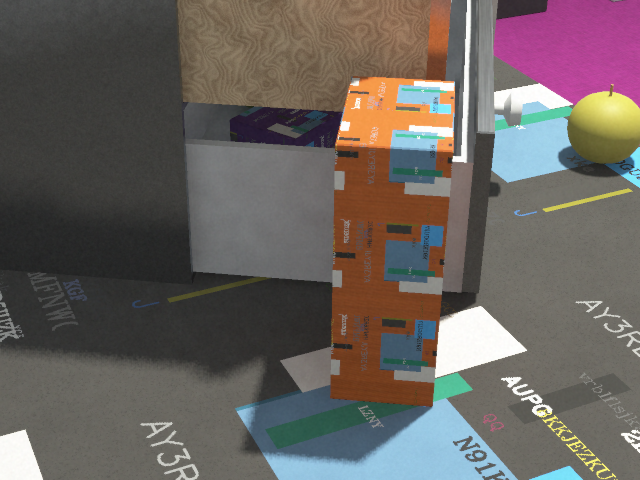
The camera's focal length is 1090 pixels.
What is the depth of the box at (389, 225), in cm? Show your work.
True size ≈ 19.7 cm
Edges: (379, 402), (398, 78)
Size in pixels = √((398 − 379)² + (402 − 78)²) = 325 px
Depth = focal length × true size ÷ size in pixels = 1090 × 19.7 ÷ 325 = 66.1 cm
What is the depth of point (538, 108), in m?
1.051
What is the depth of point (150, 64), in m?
0.697
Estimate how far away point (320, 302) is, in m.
0.762
